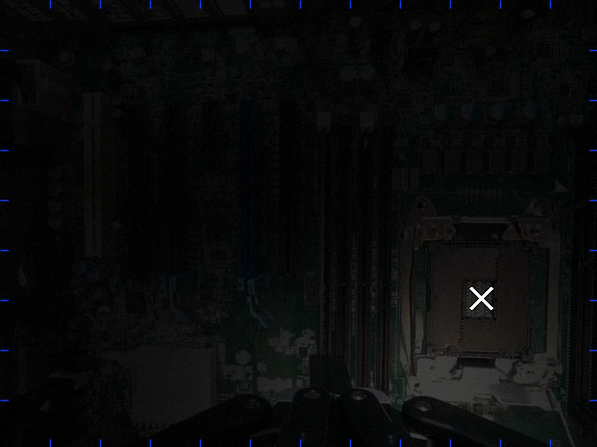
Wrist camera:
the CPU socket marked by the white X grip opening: 7.9 centimetres
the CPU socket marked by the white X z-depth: 18.5 centimetres
